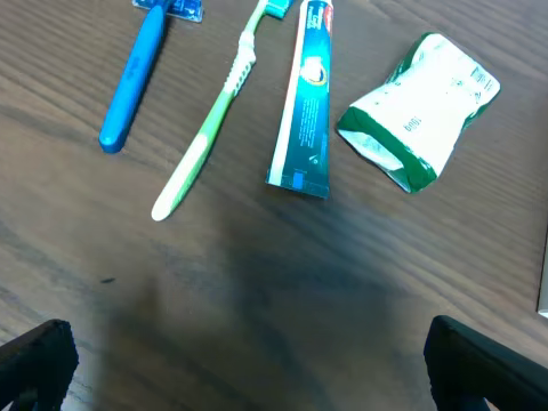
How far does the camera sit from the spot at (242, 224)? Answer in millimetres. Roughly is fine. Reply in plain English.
The distance between the camera and the spot at (242, 224) comes out to 184 millimeters.

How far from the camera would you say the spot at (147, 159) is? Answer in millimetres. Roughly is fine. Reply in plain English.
The spot at (147, 159) has a depth from the camera of 186 millimeters.

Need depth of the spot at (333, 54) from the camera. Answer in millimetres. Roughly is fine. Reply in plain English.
The distance between the lens and the spot at (333, 54) is 242 millimeters.

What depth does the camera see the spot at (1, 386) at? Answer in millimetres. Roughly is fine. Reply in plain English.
The range from the camera to the spot at (1, 386) is 64 millimeters.

